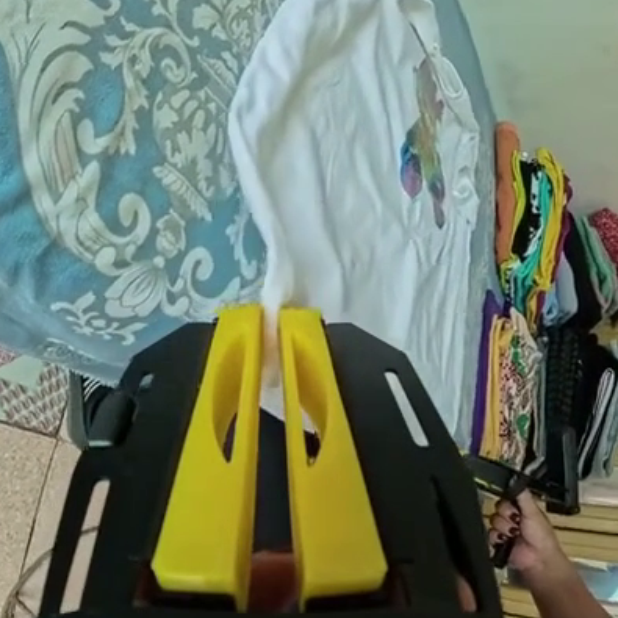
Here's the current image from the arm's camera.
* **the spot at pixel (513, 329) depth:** 1.037 metres
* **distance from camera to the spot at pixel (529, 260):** 1.097 metres
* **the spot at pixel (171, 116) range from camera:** 0.241 metres
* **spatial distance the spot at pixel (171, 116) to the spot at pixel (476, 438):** 0.896 metres
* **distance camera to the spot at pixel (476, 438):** 0.905 metres
